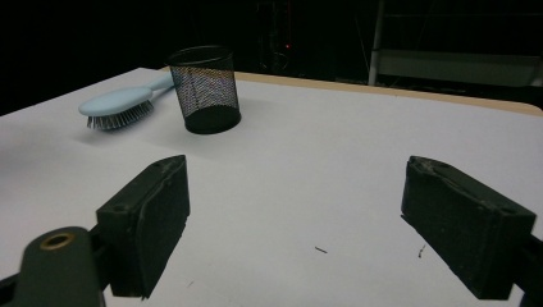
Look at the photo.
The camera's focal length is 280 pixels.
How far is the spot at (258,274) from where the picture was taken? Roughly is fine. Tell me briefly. Looking through the camera, the spot at (258,274) is about 8 inches away.
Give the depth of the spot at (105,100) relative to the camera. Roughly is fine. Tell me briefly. The z-distance from the camera to the spot at (105,100) is 16 inches.
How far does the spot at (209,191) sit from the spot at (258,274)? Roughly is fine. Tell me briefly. A string stretched from the spot at (258,274) to the spot at (209,191) would measure 4 inches.
